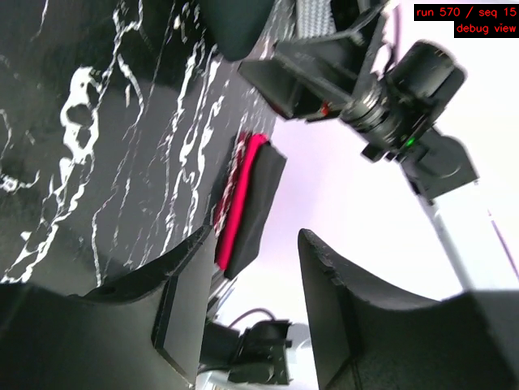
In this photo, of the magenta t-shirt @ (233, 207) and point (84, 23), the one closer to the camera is point (84, 23).
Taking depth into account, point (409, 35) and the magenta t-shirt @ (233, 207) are 583mm apart.
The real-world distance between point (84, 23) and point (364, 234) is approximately 703mm.
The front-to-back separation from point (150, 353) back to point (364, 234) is 671mm.
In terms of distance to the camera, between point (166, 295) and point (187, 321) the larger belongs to point (187, 321).
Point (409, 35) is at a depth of 711mm.
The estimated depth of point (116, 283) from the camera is 85mm.
